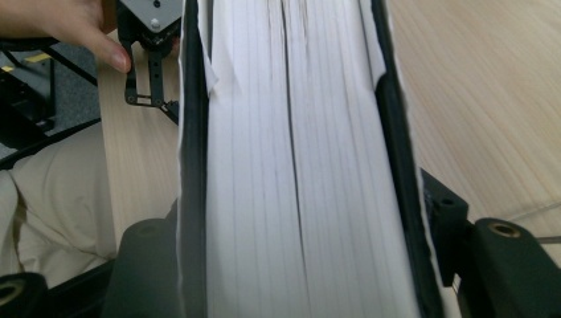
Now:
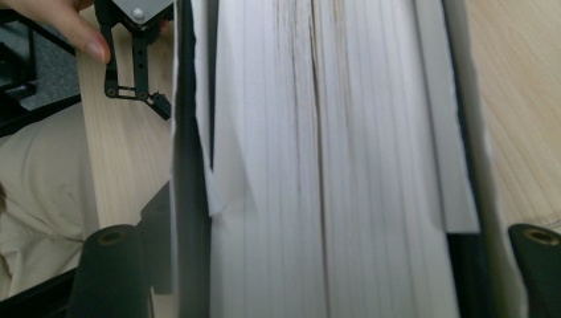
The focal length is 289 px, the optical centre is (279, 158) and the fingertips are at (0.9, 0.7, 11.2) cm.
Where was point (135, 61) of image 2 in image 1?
[151, 73]
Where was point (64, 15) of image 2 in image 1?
[91, 33]
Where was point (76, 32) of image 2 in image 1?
[101, 46]
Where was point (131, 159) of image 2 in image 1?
[145, 165]
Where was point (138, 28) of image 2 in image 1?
[153, 42]
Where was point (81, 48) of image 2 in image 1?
[106, 60]
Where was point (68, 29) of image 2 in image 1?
[94, 45]
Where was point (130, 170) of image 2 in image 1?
[143, 175]
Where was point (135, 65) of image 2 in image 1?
[151, 76]
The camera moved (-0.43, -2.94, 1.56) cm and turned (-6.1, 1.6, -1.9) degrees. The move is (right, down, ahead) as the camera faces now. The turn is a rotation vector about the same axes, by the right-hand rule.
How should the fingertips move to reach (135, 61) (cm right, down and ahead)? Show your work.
In image 1: (151, 73)
Lens distortion: small
With the camera's turn undone = (151, 73) rotated by (6.1, -1.6, 1.9) degrees = (140, 32)
Parallax in y = 32 - 61 = -29 px
Pixels from centre = 32 - 158 = -126 px
Depth = (focal length * move down - pixels from centre * move ahead) / parallax = (289 * (-2.94) - (-126) * 1.56) / (-29) = (-849.66 - (-196.56)) / (-29) = -653.1 / (-29) = 22.5 cm
Right of the camera ≈ -11.4 cm
Down from the camera ≈ -7.6 cm
Offset = (right, down, depth) - fingertips = (-11.4, -7.6, 22.5) - (0.9, 0.7, 11.2) = (-12.3, -8.3, 11.3) cm
Is that point where the fingertips would close? no
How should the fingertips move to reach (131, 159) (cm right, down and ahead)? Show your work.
In image 1: (145, 165)
Lens distortion: small
With the camera's turn undone = (145, 165) rotated by (6.1, -1.6, 1.9) degrees = (135, 129)
Parallax in y = 129 - 159 = -30 px
Pixels from centre = 129 - 158 = -29 px
Depth = (focal length * move down - pixels from centre * move ahead) / parallax = (289 * (-2.94) - (-29) * 1.56) / (-30) = (-849.66 - (-45.24)) / (-30) = -804.42 / (-30) = 26.8 cm
Right of the camera ≈ -13.9 cm
Down from the camera ≈ 0.1 cm
Offset = (right, down, depth) - fingertips = (-13.9, 0.1, 26.8) - (0.9, 0.7, 11.2) = (-14.8, -0.6, 15.6) cm
Is that point where the fingertips would close? no
